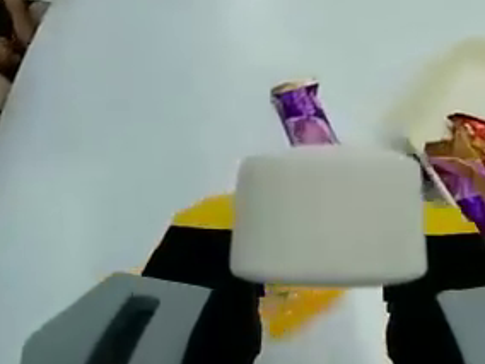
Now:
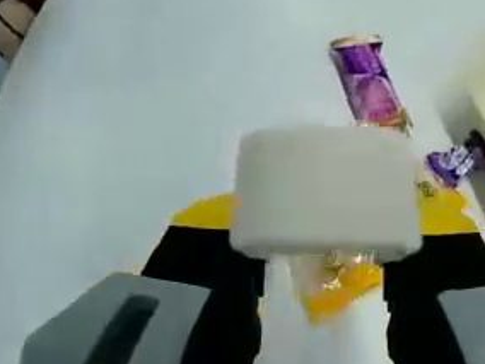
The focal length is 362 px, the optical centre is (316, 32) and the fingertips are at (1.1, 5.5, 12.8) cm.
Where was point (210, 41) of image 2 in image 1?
[168, 98]
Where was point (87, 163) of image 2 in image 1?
[72, 213]
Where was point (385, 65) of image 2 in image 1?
[320, 106]
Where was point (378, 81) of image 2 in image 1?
[313, 121]
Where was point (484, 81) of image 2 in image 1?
[417, 107]
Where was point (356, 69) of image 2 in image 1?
[292, 112]
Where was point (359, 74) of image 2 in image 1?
[295, 116]
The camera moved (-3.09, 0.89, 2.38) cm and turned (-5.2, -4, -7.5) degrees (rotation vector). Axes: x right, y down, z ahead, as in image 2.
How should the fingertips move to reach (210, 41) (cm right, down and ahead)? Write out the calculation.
Same point in image 1: (168, 98)
Lens distortion: too large to triangulate
Depth by eye ≈ 28.4 cm
Right of the camera ≈ -8.6 cm
Down from the camera ≈ 0.7 cm
From the fingertips = (right, down, depth) - fingertips = (-8.6, 0.7, 28.4) - (1.1, 5.5, 12.8) = (-9.7, -4.8, 15.6) cm
Between the fingers? no
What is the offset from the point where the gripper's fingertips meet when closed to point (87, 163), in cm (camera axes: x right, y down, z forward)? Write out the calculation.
Same point in image 1: (72, 213)
Lens distortion: too large to triangulate
Depth by eye ≈ 18.8 cm
Right of the camera ≈ -14.8 cm
Down from the camera ≈ 8.4 cm
From the fingertips = (right, down, depth) - fingertips = (-14.8, 8.4, 18.8) - (1.1, 5.5, 12.8) = (-15.9, 2.9, 6.0) cm
Between the fingers? no
